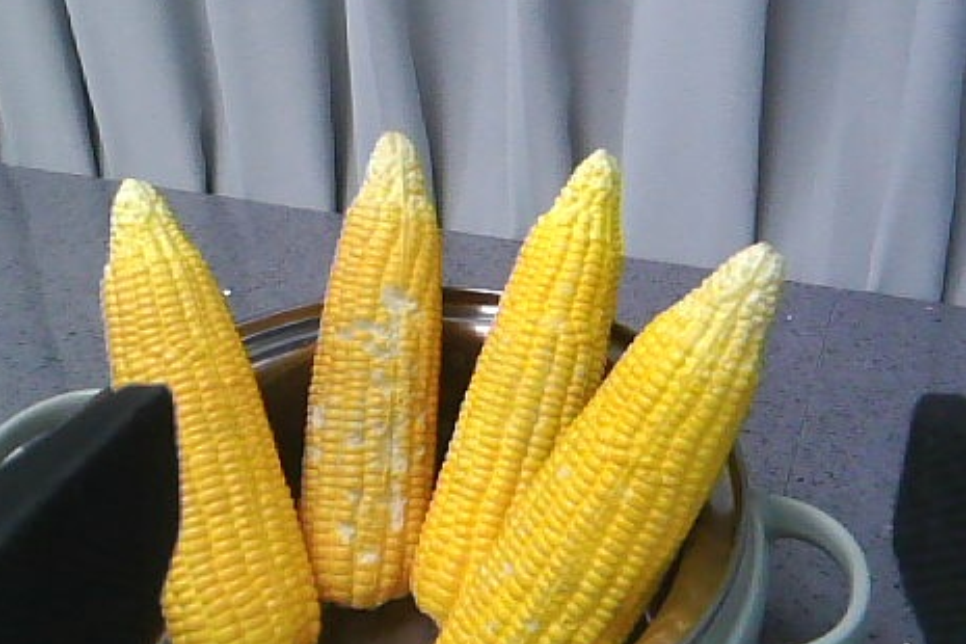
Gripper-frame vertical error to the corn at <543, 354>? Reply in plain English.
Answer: Move the gripper 11.3cm down.
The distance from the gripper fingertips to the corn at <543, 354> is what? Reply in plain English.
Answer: About 25.4cm from the corn at <543, 354>.
